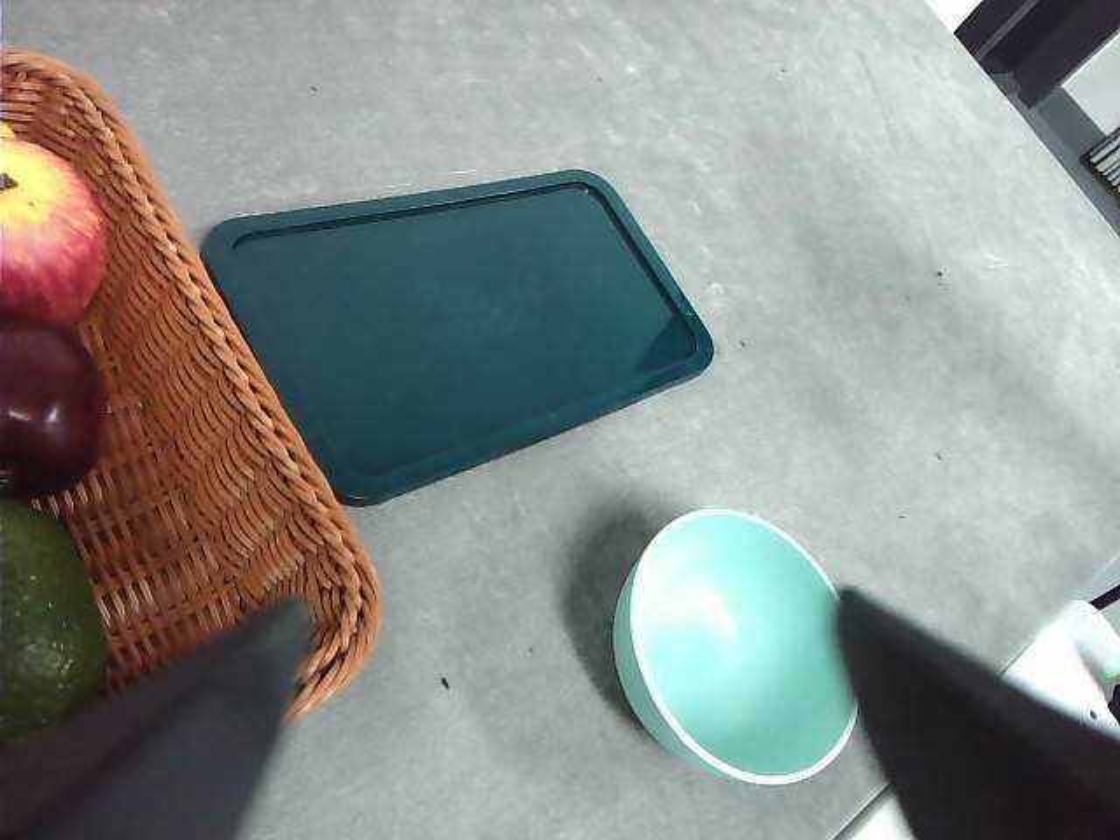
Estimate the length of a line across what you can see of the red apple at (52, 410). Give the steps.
Real size: about 5.9 cm
Opposite edges: (52, 326), (52, 490)
Size in pixels = 490 - 326 = 164 px
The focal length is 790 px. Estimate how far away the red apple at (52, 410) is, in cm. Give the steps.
Depth = focal length * real size / size in pixels = 790 * 5.9 / 164 = 28.4 cm
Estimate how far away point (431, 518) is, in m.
0.372
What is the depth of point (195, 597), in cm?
30.7
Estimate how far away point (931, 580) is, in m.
0.492
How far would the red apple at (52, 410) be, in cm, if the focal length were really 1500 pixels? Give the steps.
Depth = focal length * real size / size in pixels = 1500 * 5.9 / 164 = 54.0 cm
